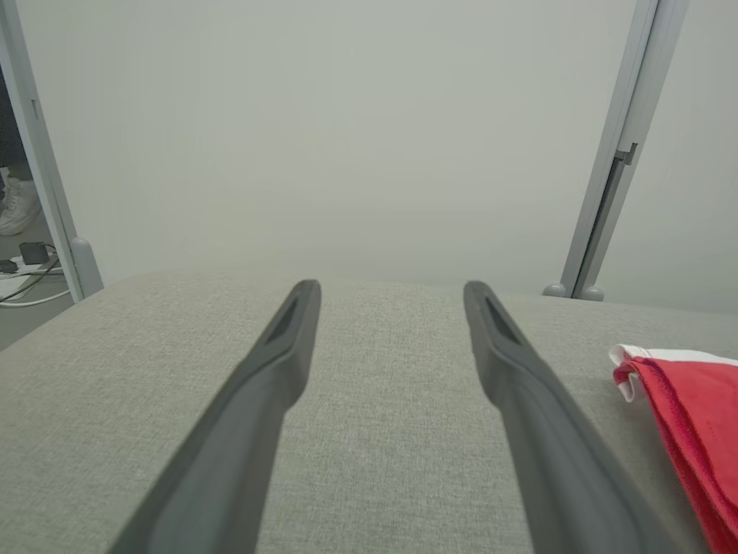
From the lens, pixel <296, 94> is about 612 millimeters away.
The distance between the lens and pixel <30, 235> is 1454 millimeters.
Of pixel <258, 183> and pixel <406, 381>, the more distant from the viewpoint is pixel <258, 183>.
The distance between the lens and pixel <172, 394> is 271 millimeters.
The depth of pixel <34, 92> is 698 millimeters.
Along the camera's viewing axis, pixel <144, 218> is 778 millimeters out.
